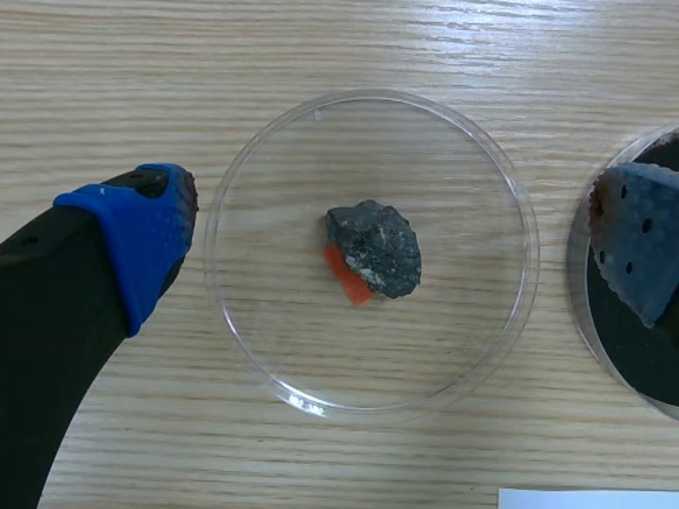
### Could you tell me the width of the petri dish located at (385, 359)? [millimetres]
approximately 95 millimetres

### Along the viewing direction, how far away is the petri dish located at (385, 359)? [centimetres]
approximately 15.7 centimetres

